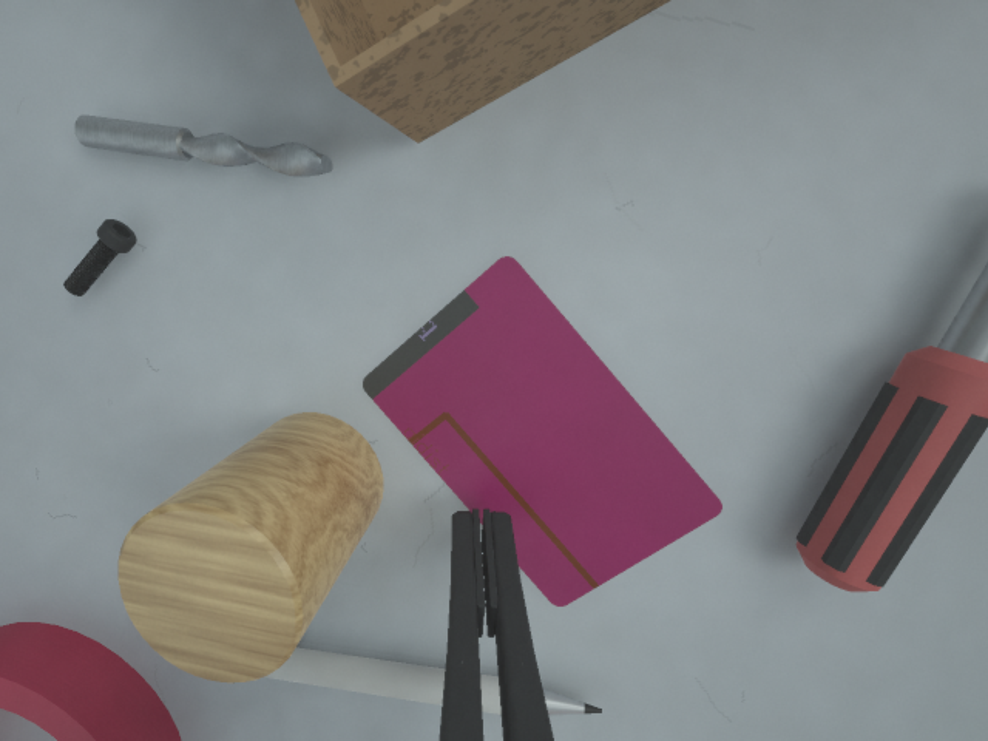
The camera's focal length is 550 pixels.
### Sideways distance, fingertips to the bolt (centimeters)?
10.6 left

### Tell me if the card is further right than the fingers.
Yes

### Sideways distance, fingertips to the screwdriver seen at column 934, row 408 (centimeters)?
8.7 right

